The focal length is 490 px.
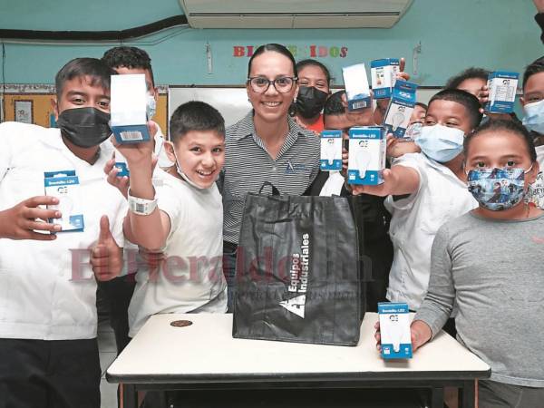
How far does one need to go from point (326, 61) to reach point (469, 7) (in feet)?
4.47

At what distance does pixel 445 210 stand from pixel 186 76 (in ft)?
10.8

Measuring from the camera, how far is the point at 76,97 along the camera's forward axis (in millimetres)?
1584

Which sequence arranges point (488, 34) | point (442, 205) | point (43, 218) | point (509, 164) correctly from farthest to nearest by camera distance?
point (488, 34)
point (442, 205)
point (509, 164)
point (43, 218)

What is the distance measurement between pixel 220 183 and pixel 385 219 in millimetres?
698

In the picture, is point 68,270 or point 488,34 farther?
point 488,34

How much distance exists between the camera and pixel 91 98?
5.21 ft

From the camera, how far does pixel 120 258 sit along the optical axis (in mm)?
1556

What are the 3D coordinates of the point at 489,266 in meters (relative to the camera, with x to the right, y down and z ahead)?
(0.63, 0.18, 1.42)

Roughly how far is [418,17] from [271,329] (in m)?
3.87

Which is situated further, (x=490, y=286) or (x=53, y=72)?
(x=53, y=72)

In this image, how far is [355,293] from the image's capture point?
1375 mm

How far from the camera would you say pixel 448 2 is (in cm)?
440

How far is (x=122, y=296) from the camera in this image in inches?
84.5

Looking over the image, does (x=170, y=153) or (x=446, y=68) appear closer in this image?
(x=170, y=153)

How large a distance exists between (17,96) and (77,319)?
3594mm

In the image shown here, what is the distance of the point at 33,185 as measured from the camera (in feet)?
4.95

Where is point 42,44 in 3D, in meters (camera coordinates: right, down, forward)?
(-2.07, -1.44, 4.43)

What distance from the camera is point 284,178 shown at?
201 cm

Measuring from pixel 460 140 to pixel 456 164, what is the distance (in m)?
0.12

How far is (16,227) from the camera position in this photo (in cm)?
127

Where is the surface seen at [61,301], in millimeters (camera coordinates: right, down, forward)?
(-650, 300, 1513)

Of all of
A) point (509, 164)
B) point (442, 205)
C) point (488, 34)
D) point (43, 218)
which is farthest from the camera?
point (488, 34)
